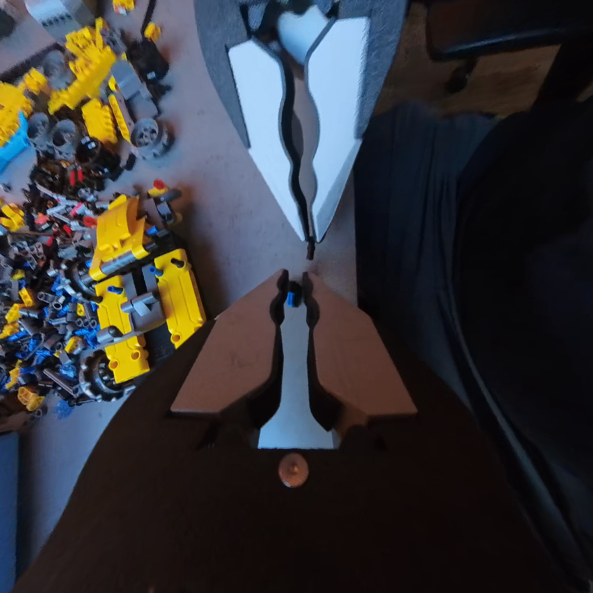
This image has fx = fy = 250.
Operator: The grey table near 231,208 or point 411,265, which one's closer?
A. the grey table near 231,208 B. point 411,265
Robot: A
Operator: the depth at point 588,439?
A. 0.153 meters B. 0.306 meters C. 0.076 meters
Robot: A
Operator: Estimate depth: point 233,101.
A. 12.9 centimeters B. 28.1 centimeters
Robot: A
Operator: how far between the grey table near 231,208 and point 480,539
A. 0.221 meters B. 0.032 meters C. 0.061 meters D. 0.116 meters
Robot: A
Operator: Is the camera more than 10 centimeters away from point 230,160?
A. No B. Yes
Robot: B
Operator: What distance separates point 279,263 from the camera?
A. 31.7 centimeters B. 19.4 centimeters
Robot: B
